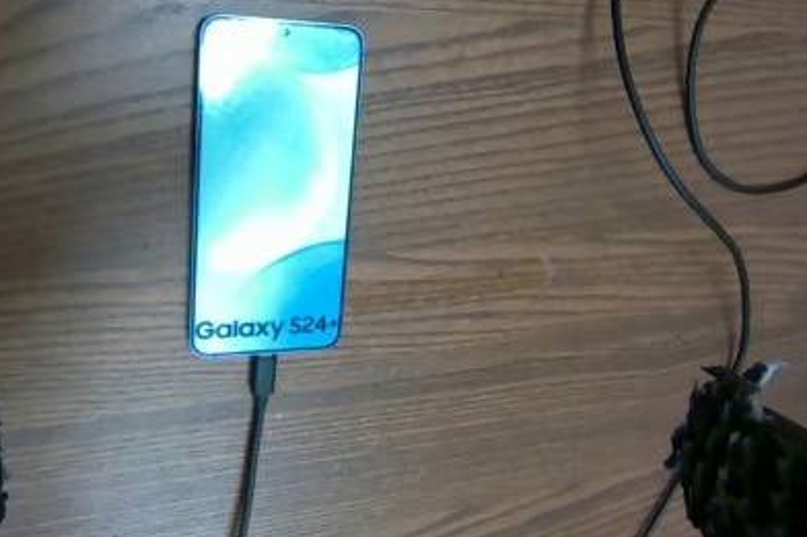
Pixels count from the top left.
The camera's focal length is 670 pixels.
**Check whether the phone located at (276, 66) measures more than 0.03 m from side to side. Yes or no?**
Yes.

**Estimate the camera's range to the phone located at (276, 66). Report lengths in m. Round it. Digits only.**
0.30

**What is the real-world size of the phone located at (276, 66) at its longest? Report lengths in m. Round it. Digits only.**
0.16

